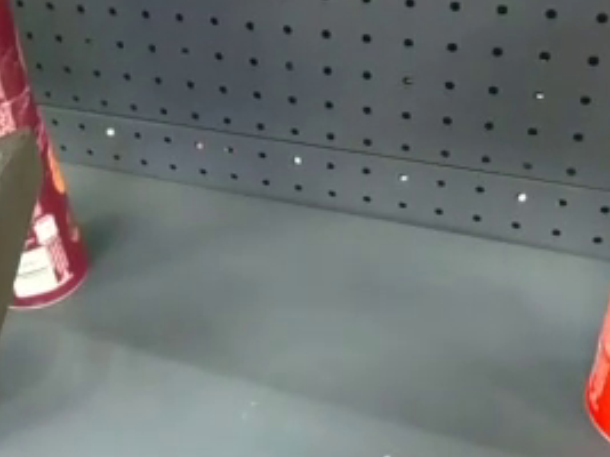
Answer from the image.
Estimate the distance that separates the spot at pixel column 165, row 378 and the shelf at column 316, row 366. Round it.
roughly 8 cm
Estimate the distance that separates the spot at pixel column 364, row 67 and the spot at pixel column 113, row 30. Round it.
roughly 17 cm
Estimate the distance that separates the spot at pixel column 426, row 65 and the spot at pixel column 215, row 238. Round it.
roughly 18 cm
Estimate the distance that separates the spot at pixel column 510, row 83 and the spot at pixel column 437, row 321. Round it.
roughly 14 cm
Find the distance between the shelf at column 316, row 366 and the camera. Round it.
roughly 42 cm
